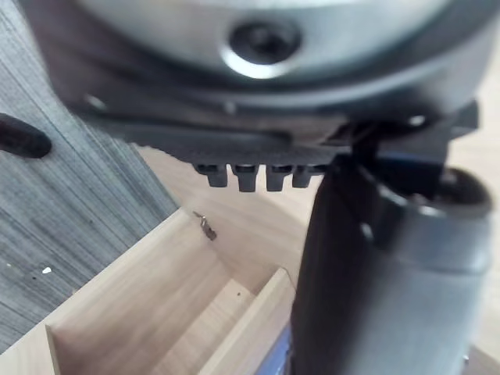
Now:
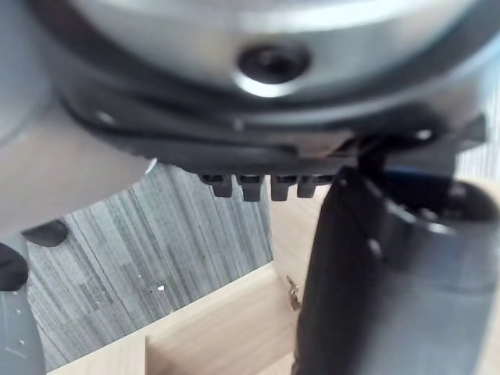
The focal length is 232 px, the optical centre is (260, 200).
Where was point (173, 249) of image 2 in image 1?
[42, 223]
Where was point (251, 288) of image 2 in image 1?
[163, 239]
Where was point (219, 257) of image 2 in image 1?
[113, 217]
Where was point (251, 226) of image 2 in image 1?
[141, 173]
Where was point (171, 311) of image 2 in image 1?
[73, 291]
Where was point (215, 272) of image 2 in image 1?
[114, 234]
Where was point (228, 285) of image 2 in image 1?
[137, 243]
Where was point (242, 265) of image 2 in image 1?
[146, 219]
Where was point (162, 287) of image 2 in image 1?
[48, 269]
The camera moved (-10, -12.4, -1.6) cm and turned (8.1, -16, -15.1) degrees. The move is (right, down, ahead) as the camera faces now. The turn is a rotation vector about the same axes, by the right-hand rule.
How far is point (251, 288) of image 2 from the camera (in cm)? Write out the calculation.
Match in image 1: (163, 239)
Lens distortion: small
Corrected for the turn = (163, 239) rotated by (-8.1, 16, 15.1) degrees = (220, 252)
Disparity in y = 252 - 288 = -36 px
Pixels from centre = 252 - 200 = 52 px
Depth = (focal length × move down - pixels from centre × move ahead) / disparity = (232 × (-12.4) - 52 × (-1.6)) / (-36) = (-2876.8 - (-83.2)) / (-36) = -2793.6 / (-36) = 77.6 cm
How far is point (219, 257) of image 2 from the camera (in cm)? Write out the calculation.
Match in image 1: (113, 217)
Lens distortion: small
Corrected for the turn = (113, 217) rotated by (-8.1, 16, 15.1) degrees = (187, 219)
Disparity in y = 219 - 257 = -38 px
Pixels from centre = 219 - 200 = 19 px
Depth = (focal length × move down - pixels from centre × move ahead) / disparity = (232 × (-12.4) - 19 × (-1.6)) / (-38) = (-2876.8 - (-30.4)) / (-38) = -2846.4 / (-38) = 74.9 cm
